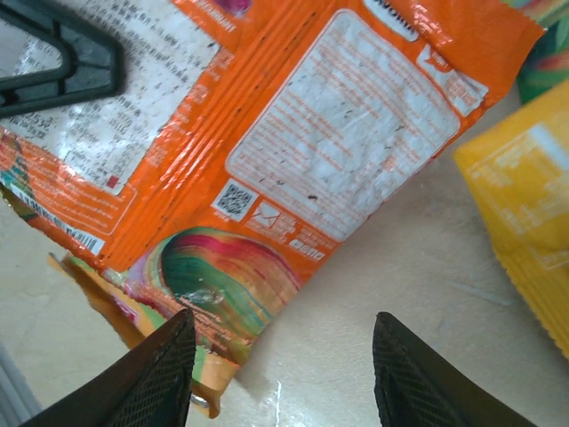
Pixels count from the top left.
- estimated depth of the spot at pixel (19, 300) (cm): 31.7
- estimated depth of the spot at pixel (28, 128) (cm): 10.4
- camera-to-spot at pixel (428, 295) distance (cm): 15.6
